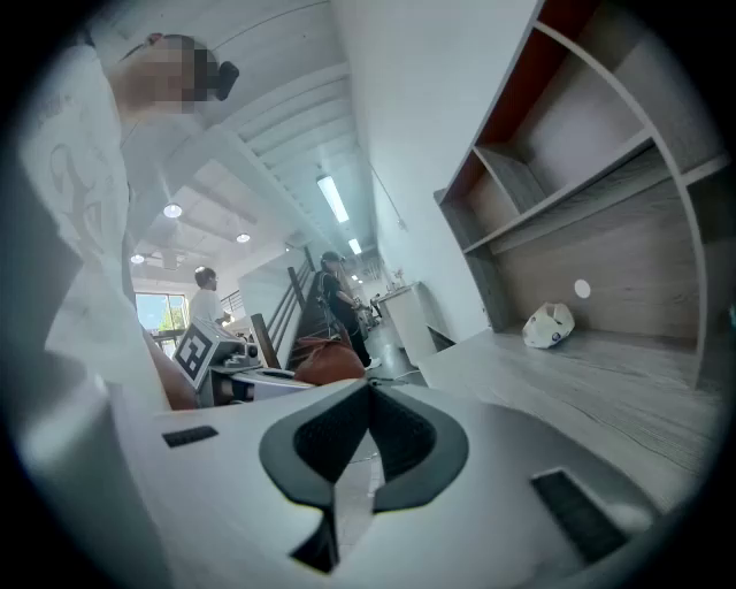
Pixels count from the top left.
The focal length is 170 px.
| point 275,194 depth from viewpoint (m) | 1.87 |
| nearest to cam (point 224,292|point 414,434) | point 414,434 |
| 3D dist point 377,161 to point 224,292 (m) | 3.53 |
